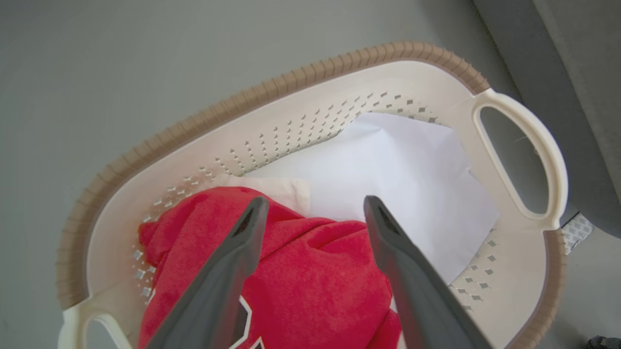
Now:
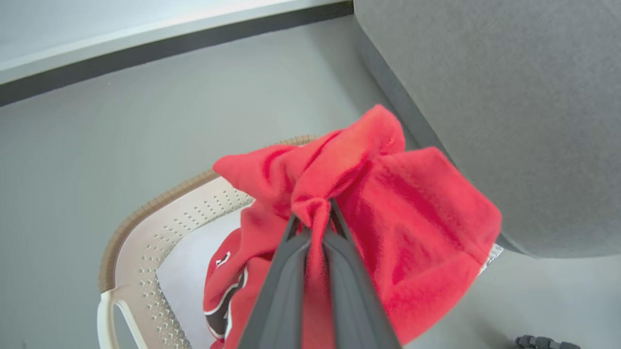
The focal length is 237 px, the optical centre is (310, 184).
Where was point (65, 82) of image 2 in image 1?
out of view
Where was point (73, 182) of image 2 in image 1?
[49, 114]
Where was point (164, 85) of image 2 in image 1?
out of view
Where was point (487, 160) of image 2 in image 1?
out of view
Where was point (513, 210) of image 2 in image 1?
out of view
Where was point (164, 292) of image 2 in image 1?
hidden
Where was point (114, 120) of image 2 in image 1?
[100, 26]
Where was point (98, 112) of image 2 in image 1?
[78, 14]
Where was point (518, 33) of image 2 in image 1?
out of view
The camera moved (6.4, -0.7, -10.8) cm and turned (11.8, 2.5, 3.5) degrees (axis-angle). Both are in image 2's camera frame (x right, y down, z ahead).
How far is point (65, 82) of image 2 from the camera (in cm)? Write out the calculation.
Match in image 1: out of view, so can't triangulate
Depth ≈ 38.8 cm
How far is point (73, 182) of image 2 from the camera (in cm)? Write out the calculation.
Match in image 1: (49, 114)
Lens distortion: too large to triangulate
Depth ≈ 35.3 cm
